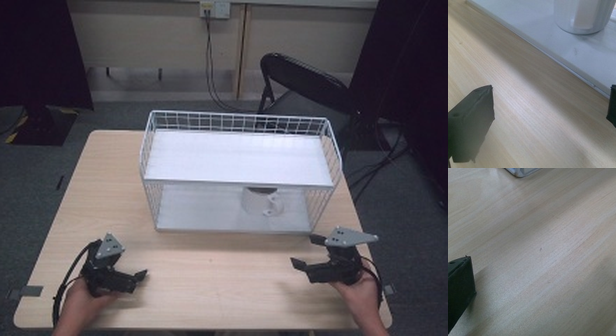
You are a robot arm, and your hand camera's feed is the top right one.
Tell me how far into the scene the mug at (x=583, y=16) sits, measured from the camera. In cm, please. ~19.1cm.
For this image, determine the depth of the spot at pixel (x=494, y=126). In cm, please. ~15.8cm.
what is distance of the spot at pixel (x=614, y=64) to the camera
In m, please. ~0.176m.
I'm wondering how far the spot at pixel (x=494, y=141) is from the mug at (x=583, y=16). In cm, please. ~18.0cm.
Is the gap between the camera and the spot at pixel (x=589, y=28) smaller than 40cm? Yes.
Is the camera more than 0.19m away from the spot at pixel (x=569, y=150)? No.
